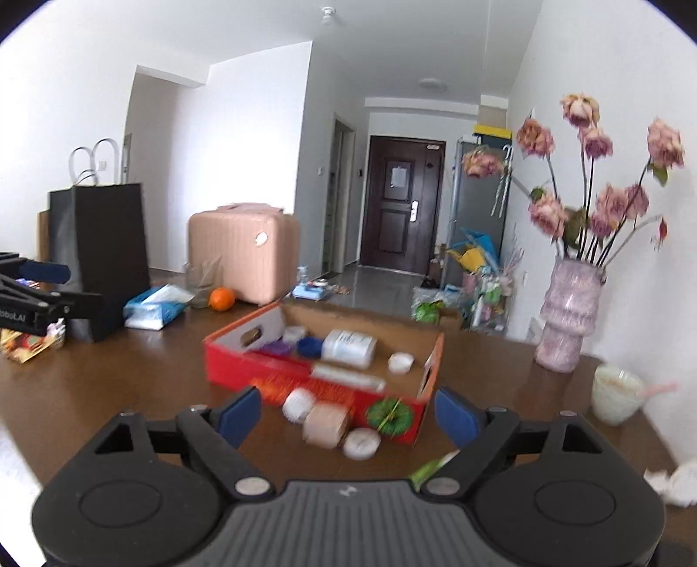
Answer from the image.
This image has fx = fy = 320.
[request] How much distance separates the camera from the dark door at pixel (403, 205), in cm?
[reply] About 466.2 cm.
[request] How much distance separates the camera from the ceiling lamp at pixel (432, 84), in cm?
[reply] About 313.9 cm.
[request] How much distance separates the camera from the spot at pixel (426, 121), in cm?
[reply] About 411.8 cm.
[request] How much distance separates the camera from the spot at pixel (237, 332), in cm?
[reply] About 51.0 cm.
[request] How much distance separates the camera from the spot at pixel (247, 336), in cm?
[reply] About 53.4 cm.
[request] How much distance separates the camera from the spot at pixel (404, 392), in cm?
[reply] About 49.4 cm.
